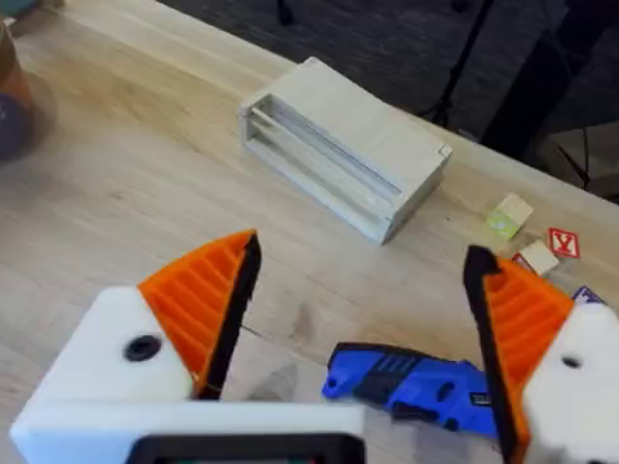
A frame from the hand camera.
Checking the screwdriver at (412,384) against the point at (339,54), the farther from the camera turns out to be the point at (339,54).
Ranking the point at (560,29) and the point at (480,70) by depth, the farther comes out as the point at (480,70).
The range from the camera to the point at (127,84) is 21 in.
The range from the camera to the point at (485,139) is 63 in.
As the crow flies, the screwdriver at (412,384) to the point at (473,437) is 3 in.
